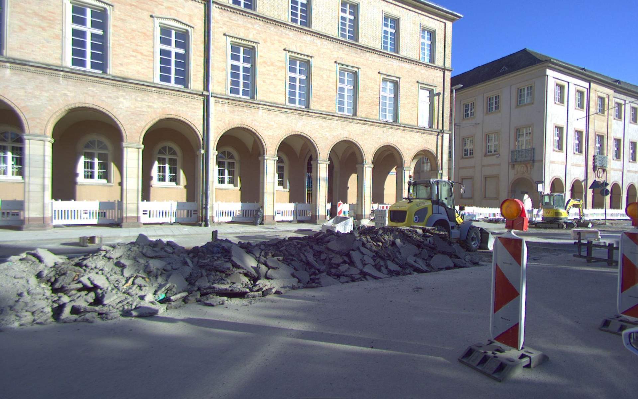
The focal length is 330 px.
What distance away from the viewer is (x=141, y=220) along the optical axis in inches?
608

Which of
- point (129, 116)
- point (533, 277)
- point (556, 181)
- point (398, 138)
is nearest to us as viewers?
point (533, 277)

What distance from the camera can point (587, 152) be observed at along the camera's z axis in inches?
1252

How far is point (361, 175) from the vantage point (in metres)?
19.6

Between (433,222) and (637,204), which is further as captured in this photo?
(637,204)

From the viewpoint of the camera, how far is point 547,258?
8525mm

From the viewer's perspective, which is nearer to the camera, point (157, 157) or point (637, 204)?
point (157, 157)

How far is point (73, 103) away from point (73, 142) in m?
3.26

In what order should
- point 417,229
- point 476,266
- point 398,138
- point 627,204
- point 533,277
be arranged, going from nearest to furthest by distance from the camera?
point 533,277
point 476,266
point 417,229
point 398,138
point 627,204

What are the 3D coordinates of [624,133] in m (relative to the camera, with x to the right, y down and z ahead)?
(32.81, -7.14, 35.40)

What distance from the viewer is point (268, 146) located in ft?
54.7

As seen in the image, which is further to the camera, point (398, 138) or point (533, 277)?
point (398, 138)

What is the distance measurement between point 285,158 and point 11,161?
13.7 metres

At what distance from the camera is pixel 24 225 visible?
39.2ft

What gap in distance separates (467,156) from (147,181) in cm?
3069

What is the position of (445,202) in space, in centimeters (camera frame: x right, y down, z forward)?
(422, 2, 1110)

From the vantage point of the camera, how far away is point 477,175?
33.9 meters

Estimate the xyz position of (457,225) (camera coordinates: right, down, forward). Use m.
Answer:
(4.63, 0.79, 11.18)

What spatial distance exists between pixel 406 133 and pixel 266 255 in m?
17.0

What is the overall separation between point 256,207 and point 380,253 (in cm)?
1014

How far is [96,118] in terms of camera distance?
51.2ft

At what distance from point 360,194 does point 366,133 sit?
11.4ft

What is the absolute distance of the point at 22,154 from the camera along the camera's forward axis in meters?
14.4
